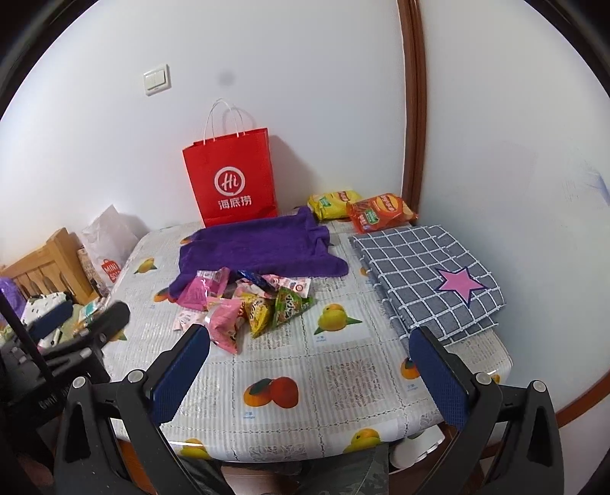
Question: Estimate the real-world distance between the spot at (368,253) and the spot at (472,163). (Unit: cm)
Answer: 37.4 cm

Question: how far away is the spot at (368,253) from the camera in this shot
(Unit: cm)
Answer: I'd say 49.9 cm.

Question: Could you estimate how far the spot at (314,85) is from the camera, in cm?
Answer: About 55.1 cm.

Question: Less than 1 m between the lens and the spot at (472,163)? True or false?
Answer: true

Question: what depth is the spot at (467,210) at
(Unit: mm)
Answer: Somewhere near 523 mm.

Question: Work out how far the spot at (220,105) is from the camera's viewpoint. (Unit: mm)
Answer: Close to 544 mm.

